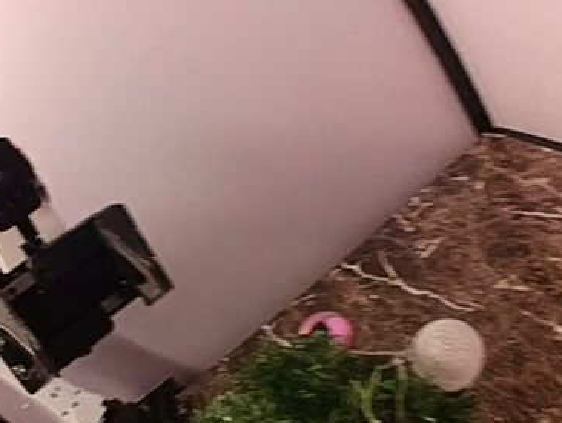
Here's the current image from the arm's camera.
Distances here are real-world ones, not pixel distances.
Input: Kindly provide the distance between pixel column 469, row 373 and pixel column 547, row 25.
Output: 51.2 centimetres
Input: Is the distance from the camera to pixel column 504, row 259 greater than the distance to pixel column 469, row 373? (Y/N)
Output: Y
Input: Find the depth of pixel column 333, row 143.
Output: 83.6 centimetres
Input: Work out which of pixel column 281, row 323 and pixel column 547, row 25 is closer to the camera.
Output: pixel column 547, row 25
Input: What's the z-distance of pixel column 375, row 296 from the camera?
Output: 73.1 centimetres
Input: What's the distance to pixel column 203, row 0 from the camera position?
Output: 71.5 centimetres
